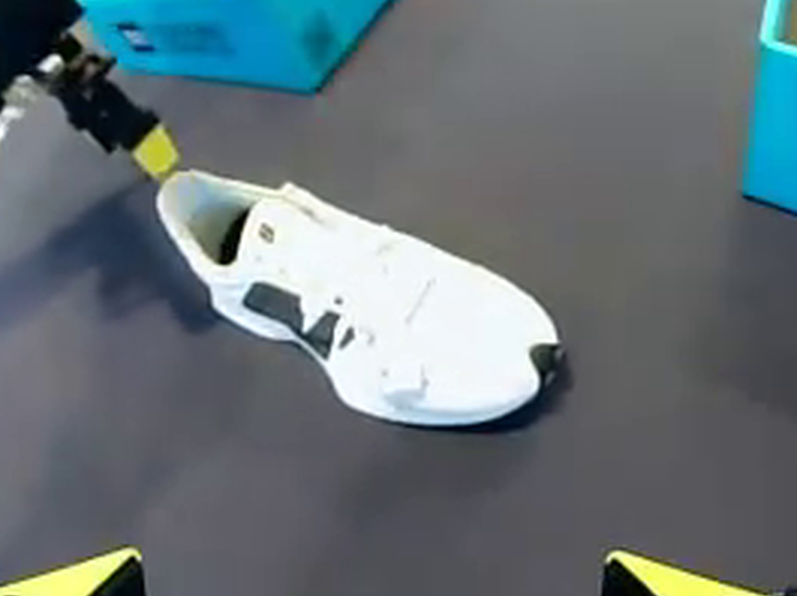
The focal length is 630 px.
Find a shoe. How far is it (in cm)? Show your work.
Pixel: (380, 302)
Opposite edges: (321, 367), (382, 226)
Apparent span = sqrt((382 - 321)^2 + (367 - 226)^2) = 154 px
Physical span ≈ 9.8 cm
Depth = focal length * physical span / apparent span = 630 * 9.8 / 154 = 40.1 cm
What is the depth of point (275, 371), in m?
0.469
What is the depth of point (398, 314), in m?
0.379
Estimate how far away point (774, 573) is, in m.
0.291
